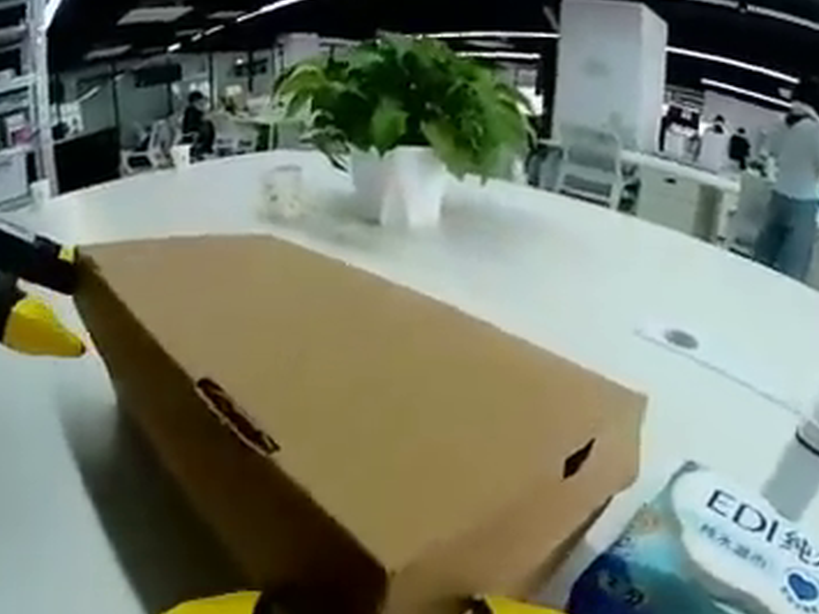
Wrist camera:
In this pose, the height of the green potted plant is 261 millimeters.
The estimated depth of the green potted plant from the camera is 551 millimeters.
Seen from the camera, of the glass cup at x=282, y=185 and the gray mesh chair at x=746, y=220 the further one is the gray mesh chair.
